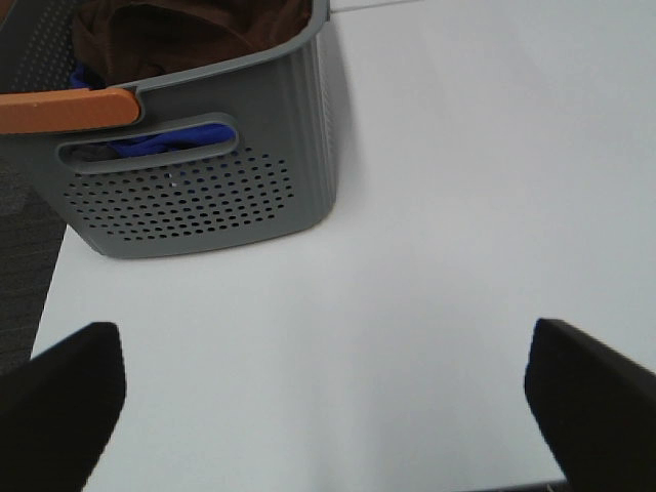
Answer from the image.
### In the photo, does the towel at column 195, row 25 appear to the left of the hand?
yes

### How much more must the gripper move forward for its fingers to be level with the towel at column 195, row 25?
42.3 centimeters

